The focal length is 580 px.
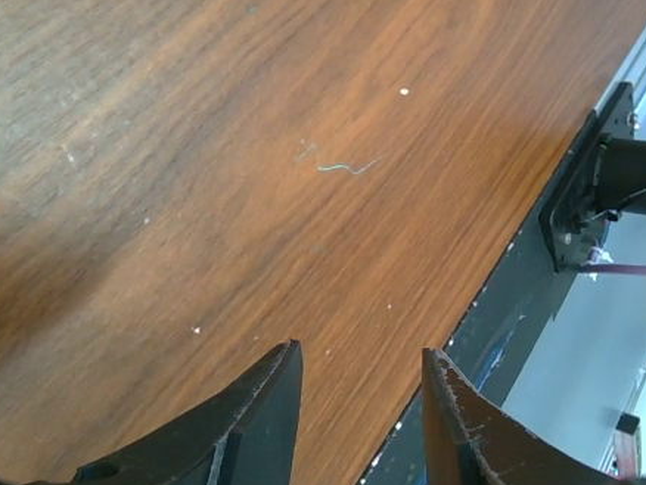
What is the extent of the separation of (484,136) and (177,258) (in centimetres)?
22.0

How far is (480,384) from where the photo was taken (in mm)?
403

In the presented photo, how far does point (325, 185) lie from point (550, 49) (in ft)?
0.803

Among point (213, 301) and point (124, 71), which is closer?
point (124, 71)

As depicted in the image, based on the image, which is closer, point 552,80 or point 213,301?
point 213,301

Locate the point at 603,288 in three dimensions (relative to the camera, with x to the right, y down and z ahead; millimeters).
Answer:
(305, 49, 593)

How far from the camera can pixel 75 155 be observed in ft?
0.576

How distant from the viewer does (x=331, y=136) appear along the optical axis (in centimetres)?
25.2

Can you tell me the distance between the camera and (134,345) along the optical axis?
0.201 metres

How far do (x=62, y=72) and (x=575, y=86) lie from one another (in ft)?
1.305

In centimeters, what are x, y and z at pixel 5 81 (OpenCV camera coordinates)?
(-8.2, -4.1, 16.0)

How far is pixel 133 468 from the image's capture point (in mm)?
75

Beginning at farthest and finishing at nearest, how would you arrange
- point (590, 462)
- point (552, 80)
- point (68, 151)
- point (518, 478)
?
1. point (590, 462)
2. point (552, 80)
3. point (68, 151)
4. point (518, 478)

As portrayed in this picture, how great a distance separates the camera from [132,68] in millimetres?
183

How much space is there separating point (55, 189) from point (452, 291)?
0.807 ft

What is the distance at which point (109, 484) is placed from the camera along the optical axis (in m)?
0.065

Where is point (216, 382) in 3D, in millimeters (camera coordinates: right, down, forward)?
(-41, 55, 230)

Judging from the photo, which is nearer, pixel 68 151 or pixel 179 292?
pixel 68 151

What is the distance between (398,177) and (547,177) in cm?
20.2

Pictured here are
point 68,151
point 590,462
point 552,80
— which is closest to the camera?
point 68,151

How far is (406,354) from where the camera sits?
331 mm

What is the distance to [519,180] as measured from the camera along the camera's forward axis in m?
0.399

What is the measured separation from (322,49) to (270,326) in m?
0.117
